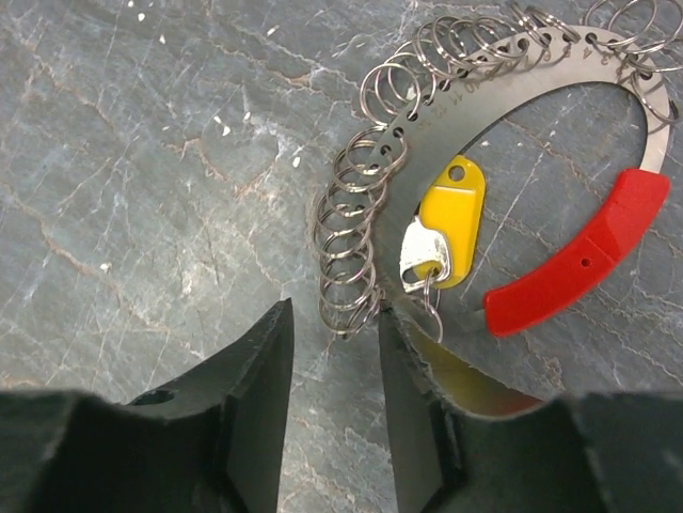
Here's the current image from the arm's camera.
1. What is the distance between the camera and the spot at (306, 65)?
18.0 centimetres or so.
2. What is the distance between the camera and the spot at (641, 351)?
16.5 centimetres or so.
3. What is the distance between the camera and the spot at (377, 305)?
17.5 centimetres or so.
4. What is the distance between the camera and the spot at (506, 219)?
17.1 centimetres or so.
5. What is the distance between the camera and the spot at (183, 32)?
18.6 centimetres or so.
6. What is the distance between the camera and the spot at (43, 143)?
19.1 centimetres or so.
